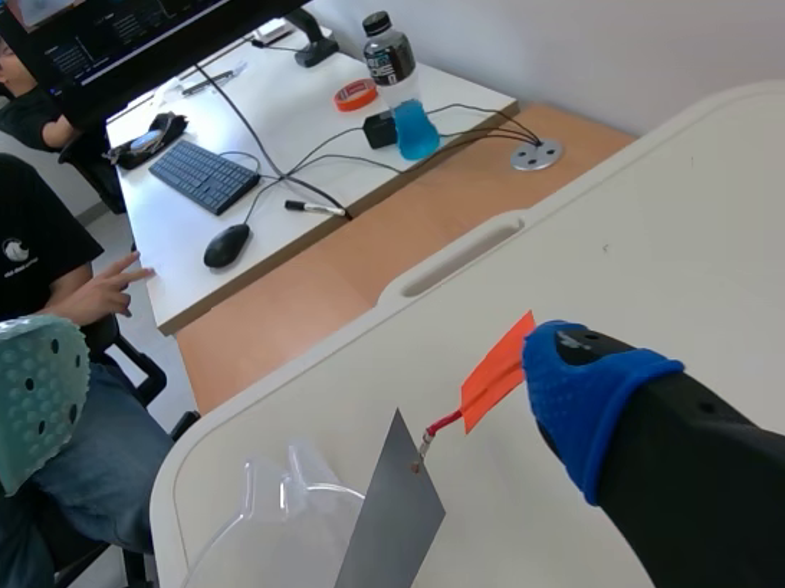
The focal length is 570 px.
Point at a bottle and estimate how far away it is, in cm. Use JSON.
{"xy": [388, 51], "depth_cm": 80.1}
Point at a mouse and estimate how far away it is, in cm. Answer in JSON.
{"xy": [226, 245], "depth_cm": 92.8}
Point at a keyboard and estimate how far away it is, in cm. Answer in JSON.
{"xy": [207, 178], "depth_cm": 115.0}
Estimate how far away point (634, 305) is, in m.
0.332
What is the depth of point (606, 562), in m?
0.251
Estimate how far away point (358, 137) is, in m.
1.048
